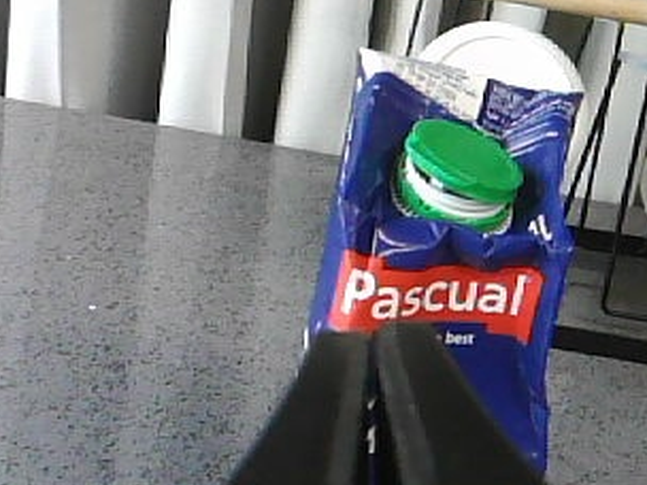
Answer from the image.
(1) Give me the depth of the surface at (356, 232). (Unit: cm) Round it.
Solution: Its depth is about 24 cm.
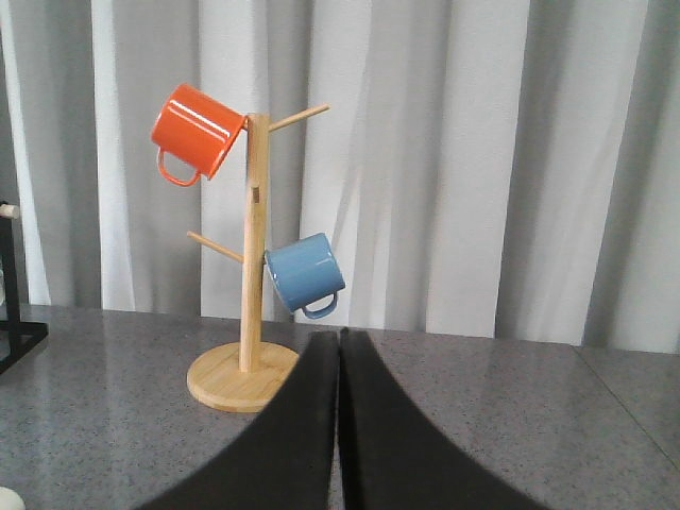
(2) Give me the depth of the surface at (173, 281). (Unit: cm) Round it.
Solution: Its depth is about 75 cm.
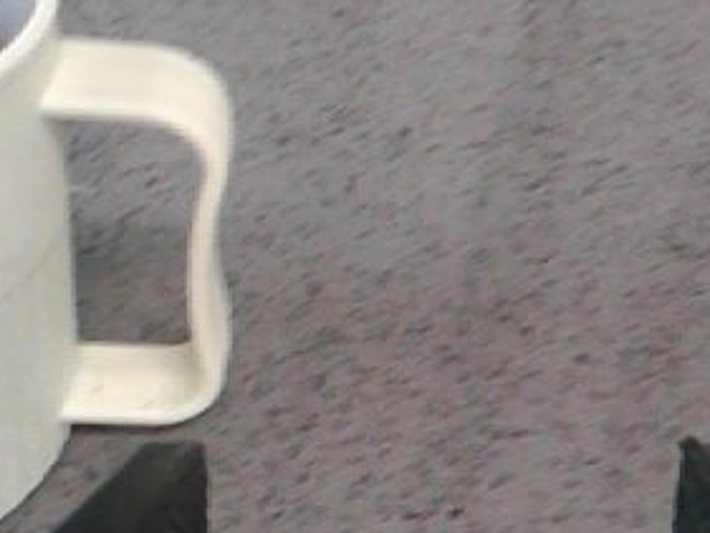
(3) Give me the depth of the surface at (289, 89). (Unit: cm) Round it.
Solution: Its depth is about 34 cm.
